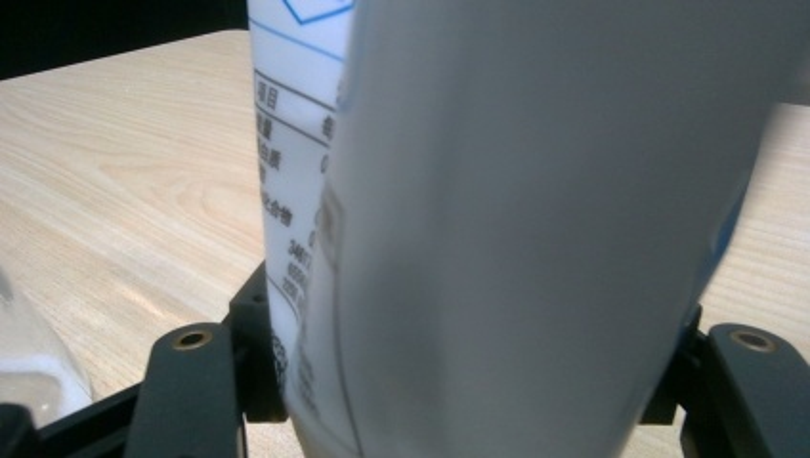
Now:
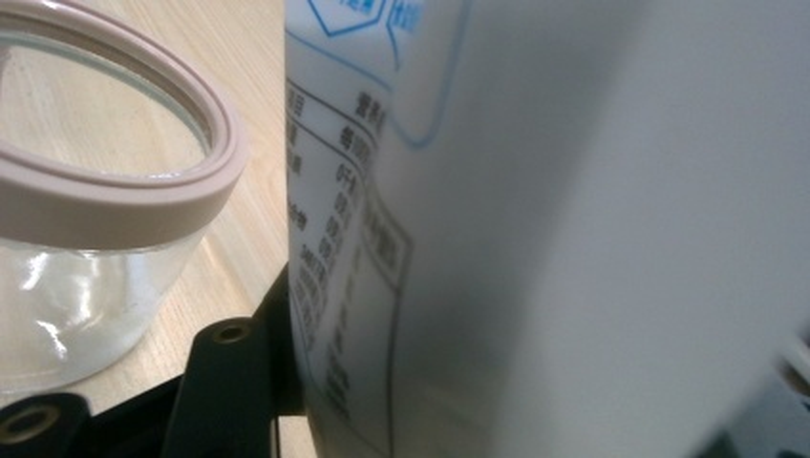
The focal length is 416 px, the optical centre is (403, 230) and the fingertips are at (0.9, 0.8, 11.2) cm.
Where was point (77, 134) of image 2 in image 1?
out of view
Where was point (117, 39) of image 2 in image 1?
out of view
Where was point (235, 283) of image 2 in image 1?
[164, 301]
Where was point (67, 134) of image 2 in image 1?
out of view
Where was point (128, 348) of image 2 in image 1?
out of view
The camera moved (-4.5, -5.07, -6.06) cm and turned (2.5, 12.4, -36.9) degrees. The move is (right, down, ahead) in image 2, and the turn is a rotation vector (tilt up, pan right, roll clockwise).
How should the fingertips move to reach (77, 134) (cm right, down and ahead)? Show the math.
Match in image 1: out of view, so can't triangulate
Depth by eye ≈ 19.6 cm
Right of the camera ≈ -15.5 cm
Down from the camera ≈ -4.6 cm
Offset = (right, down, depth) − fingertips = (-15.5, -4.6, 19.6) − (0.9, 0.8, 11.2) = (-16.4, -5.4, 8.4) cm
Is that point where the fingertips would close? no
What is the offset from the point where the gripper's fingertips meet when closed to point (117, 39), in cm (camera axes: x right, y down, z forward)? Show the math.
Match in image 1: out of view, so can't triangulate
Depth by eye ≈ 11.9 cm
Right of the camera ≈ -8.3 cm
Down from the camera ≈ -5.6 cm
Offset = (right, down, depth) − fingertips = (-8.3, -5.6, 11.9) − (0.9, 0.8, 11.2) = (-9.2, -6.4, 0.7) cm
Is that point where the fingertips would close? no
